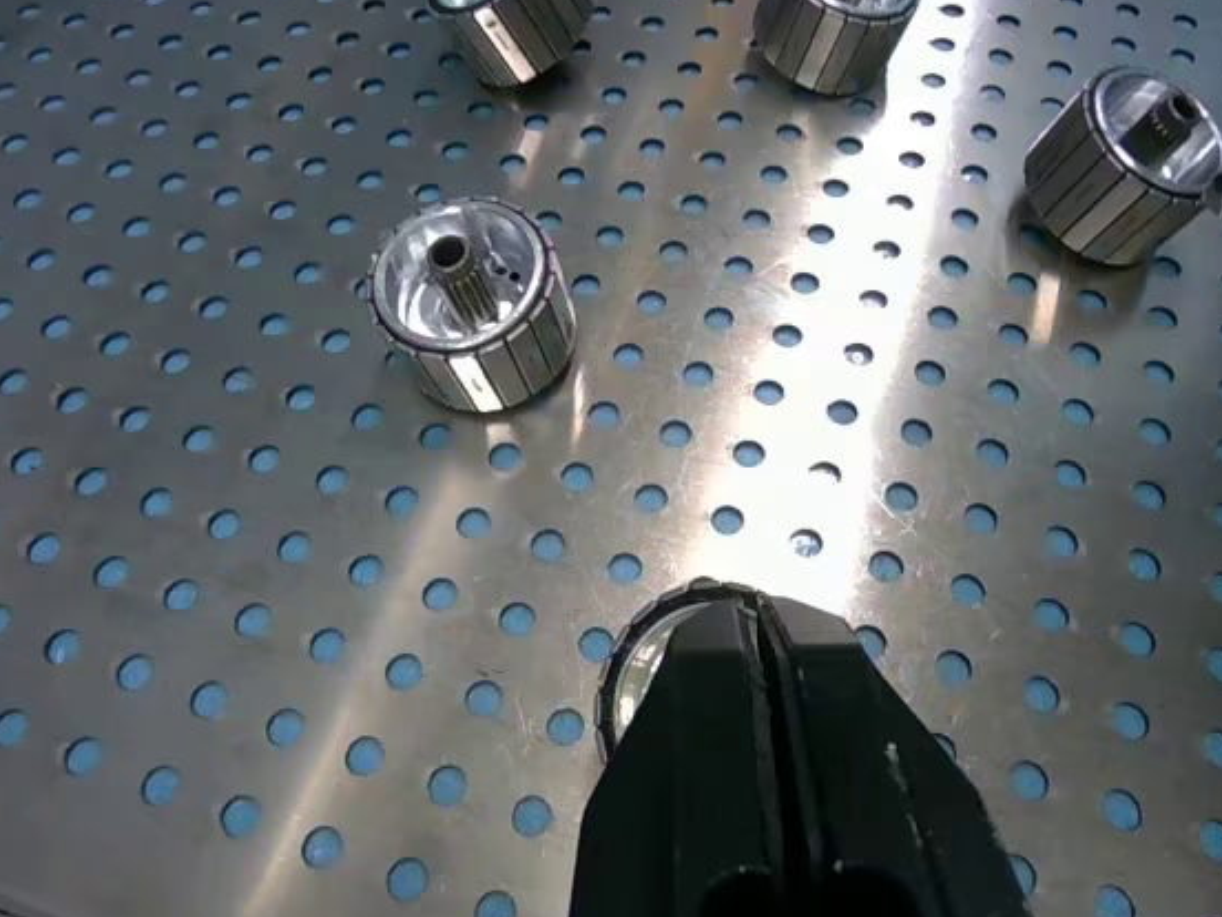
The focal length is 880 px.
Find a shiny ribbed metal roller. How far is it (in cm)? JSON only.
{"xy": [1127, 158], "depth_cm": 18.2}
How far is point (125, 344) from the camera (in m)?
0.199
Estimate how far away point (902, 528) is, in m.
0.170
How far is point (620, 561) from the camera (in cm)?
17.0
